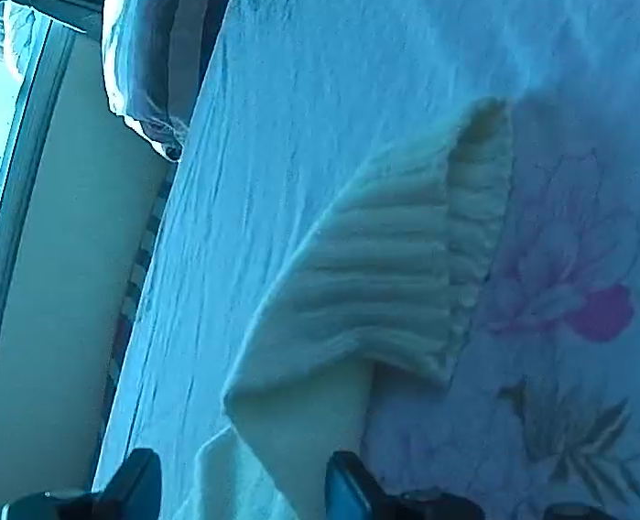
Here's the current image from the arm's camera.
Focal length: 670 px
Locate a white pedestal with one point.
I can't find the white pedestal in this picture.
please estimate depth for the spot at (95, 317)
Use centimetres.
It's 196.6 centimetres away.
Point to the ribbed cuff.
(406, 254)
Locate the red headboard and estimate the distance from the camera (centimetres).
I'd need a view that shows the red headboard, and this one doesn't.
